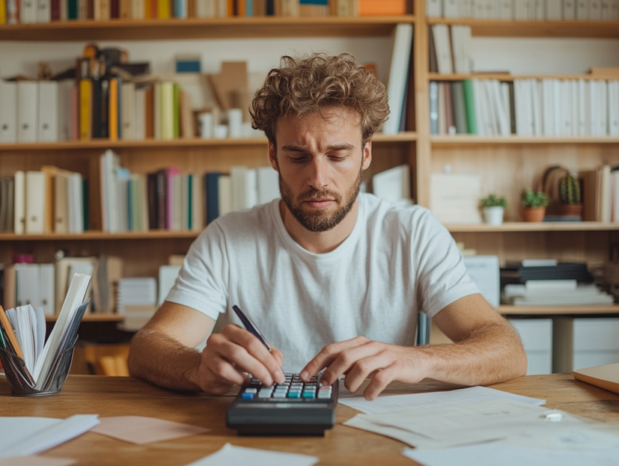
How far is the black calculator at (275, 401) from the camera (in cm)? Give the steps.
Edges: (227, 408), (335, 409)
Actual size ≈ 12.7 cm
Size in pixels = √((335 - 227)² + (409 - 408)²) = 108 px
Focal length ≈ 550 px
Depth = focal length × actual size / size in pixels = 550 × 12.7 / 108 = 64.7 cm
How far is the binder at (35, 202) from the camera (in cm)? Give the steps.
Edges: (35, 171), (35, 233)
Actual size ≈ 27.5 cm
Size in pixels = 233 - 171 = 62 px
Depth = focal length × actual size / size in pixels = 550 × 27.5 / 62 = 244.0 cm
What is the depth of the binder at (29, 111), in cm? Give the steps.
Edges: (28, 80), (27, 142)
Actual size ≈ 27.7 cm
Size in pixels = √((28 - 27)² + (142 - 80)²) = 62 px
Depth = focal length × actual size / size in pixels = 550 × 27.7 / 62 = 245.7 cm
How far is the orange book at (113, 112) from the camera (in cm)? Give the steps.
Edges: (113, 77), (113, 140)
Actual size ≈ 28.1 cm
Size in pixels = 140 - 77 = 63 px
Depth = focal length × actual size / size in pixels = 550 × 28.1 / 63 = 245.3 cm
